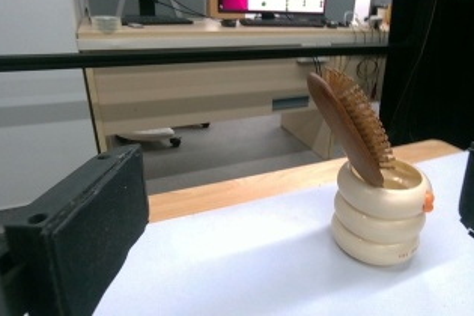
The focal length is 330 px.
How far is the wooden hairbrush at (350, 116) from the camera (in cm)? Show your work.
Real size ≈ 10.6 cm
Edges: (325, 73), (381, 168)
Apparent size = sqrt((381 - 325)^2 + (168 - 73)^2) = 110 px
Depth = focal length * real size / apparent size = 330 * 10.6 / 110 = 31.8 cm
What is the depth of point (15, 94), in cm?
115.5
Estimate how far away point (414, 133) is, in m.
1.573
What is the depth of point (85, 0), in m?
1.673
